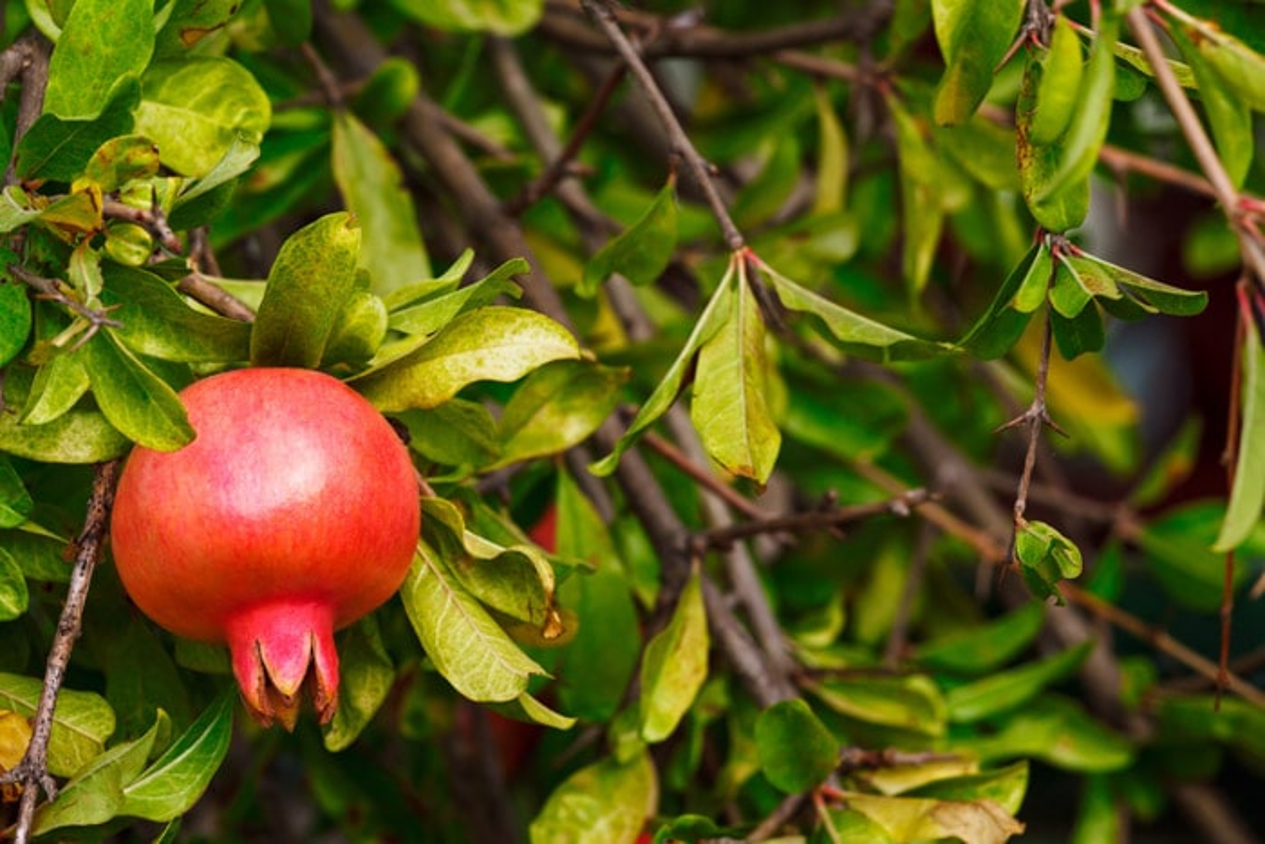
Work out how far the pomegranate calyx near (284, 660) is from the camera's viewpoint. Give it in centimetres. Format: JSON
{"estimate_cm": 56.5}
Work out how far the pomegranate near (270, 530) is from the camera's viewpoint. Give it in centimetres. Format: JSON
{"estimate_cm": 55.7}
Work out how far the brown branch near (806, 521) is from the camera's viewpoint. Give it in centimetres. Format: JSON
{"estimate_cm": 73.1}
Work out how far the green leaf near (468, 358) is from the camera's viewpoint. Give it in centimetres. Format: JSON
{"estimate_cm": 60.8}
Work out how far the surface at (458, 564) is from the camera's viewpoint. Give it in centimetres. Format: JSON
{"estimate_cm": 61.9}
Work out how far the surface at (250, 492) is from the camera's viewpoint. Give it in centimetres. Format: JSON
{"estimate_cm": 55.7}
